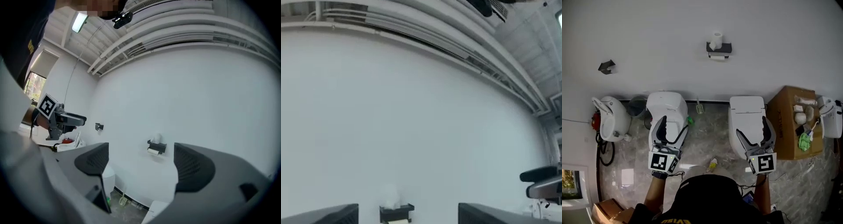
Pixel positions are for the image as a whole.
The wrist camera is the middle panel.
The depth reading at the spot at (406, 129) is 0.790 m.
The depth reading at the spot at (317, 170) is 0.435 m.
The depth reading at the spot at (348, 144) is 0.574 m.
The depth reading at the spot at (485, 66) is 1.692 m.
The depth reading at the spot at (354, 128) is 0.631 m.
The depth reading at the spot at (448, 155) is 0.859 m.
